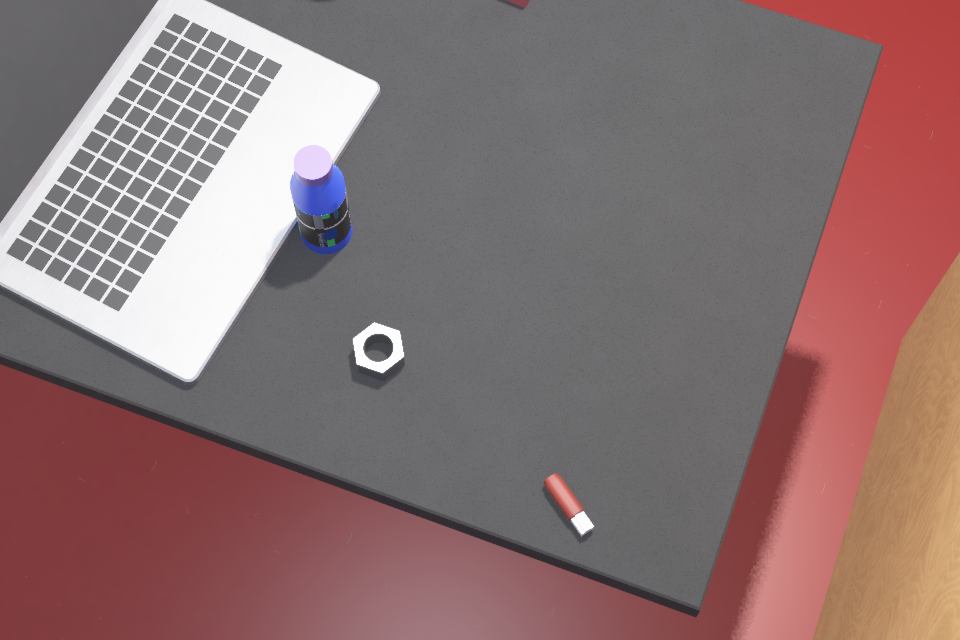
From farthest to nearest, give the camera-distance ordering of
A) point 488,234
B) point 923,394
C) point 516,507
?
1. point 923,394
2. point 488,234
3. point 516,507

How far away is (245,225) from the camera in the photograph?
1.391 metres

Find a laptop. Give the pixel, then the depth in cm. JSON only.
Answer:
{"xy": [155, 165], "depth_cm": 141.1}

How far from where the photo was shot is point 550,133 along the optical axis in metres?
1.437

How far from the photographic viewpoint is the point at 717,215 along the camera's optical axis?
1408 mm

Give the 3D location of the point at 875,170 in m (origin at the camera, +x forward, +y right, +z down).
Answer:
(2.102, 0.501, -0.190)

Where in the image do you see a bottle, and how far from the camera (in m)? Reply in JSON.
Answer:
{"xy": [320, 201], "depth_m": 1.307}

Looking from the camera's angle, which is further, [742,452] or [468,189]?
[468,189]

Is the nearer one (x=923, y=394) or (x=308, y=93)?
(x=308, y=93)

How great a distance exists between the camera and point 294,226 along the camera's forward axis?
4.579 ft

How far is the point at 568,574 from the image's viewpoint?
1910 mm

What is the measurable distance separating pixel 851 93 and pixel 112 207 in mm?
646

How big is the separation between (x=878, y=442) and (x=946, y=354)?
30.3cm

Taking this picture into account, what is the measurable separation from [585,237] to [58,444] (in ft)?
2.775

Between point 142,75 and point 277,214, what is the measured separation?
0.181m

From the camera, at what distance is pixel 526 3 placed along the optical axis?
1.480 m

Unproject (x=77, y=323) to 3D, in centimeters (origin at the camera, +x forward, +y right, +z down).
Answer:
(135.9, -33.0, 0.3)

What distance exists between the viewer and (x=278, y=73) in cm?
144.5

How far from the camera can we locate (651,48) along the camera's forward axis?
4.818 ft
